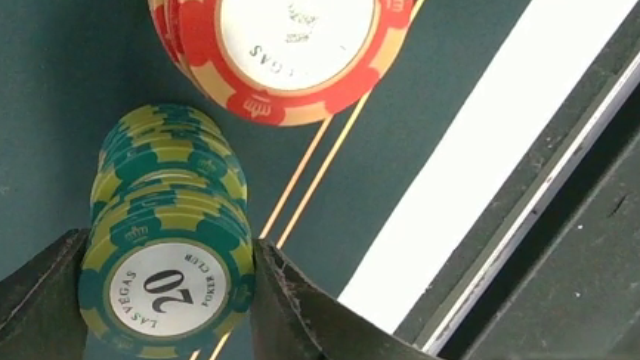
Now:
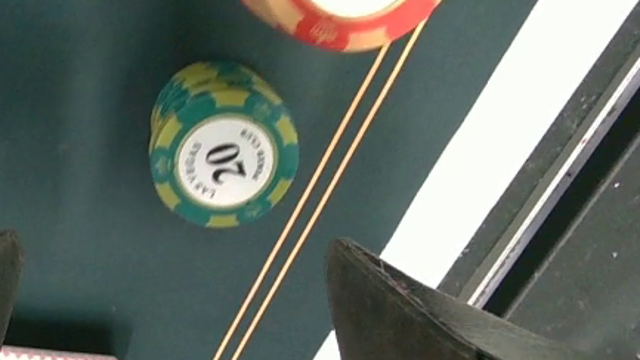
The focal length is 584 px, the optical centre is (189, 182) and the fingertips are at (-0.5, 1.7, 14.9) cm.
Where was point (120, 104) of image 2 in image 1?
[65, 145]
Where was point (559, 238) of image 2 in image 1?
[521, 279]
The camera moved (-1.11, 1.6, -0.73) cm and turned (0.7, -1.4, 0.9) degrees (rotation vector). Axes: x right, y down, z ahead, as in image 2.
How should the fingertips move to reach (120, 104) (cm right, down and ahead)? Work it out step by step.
In image 1: (65, 145)
Lens distortion: small
Corrected for the turn = (65, 145) rotated by (-0.7, 1.4, -0.9) degrees = (79, 154)
Disparity in y = 154 − 104 = 50 px
Pixels from centre = 154 − 182 = -28 px
Depth = (focal length × move down − pixels from centre × move ahead) / disparity = (584 × 1.6 − (-28) × (-0.73)) / 50 = (934.4 − 20.44) / 50 = 913.96 / 50 = 18.3 cm
Right of the camera = (x − centre x) × depth / focal length = (120 − 189) × 18.3 / 584 = -2.2 cm
Down from the camera = (y − centre y) × depth / focal length = (104 − 182) × 18.3 / 584 = -2.4 cm
Offset = (right, down, depth) − fingertips = (-2.2, -2.4, 18.3) − (-0.5, 1.7, 14.9) = (-1.7, -4.1, 3.4) cm
Between the fingers? no
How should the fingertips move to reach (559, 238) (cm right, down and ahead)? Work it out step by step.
In image 1: (521, 279)
Lens distortion: small
Corrected for the turn = (521, 279) rotated by (-0.7, 1.4, -0.9) degrees = (542, 282)
Disparity in y = 282 − 238 = 44 px
Pixels from centre = 282 − 182 = 100 px
Depth = (focal length × move down − pixels from centre × move ahead) / disparity = (584 × 1.6 − 100 × (-0.73)) / 44 = (934.4 − (-73)) / 44 = 1007.4 / 44 = 22.9 cm
Right of the camera ≈ 14.7 cm
Down from the camera ≈ 2.2 cm
Offset = (right, down, depth) − fingertips = (14.7, 2.2, 22.9) − (-0.5, 1.7, 14.9) = (15.2, 0.5, 8.0) cm
Between the fingers? no
